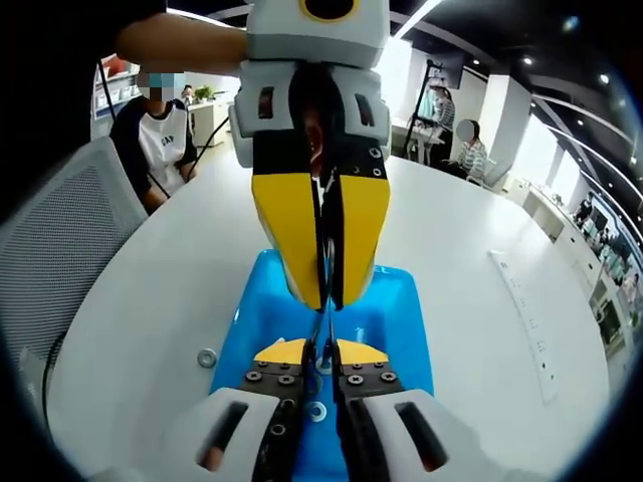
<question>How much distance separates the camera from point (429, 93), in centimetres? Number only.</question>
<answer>125</answer>
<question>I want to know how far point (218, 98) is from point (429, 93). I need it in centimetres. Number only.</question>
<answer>336</answer>
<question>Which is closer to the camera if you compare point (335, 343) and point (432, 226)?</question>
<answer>point (335, 343)</answer>
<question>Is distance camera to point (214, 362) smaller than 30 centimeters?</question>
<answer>Yep.</answer>
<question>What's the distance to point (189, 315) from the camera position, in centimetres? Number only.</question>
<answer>15</answer>
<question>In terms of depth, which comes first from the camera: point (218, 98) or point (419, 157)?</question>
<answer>point (419, 157)</answer>
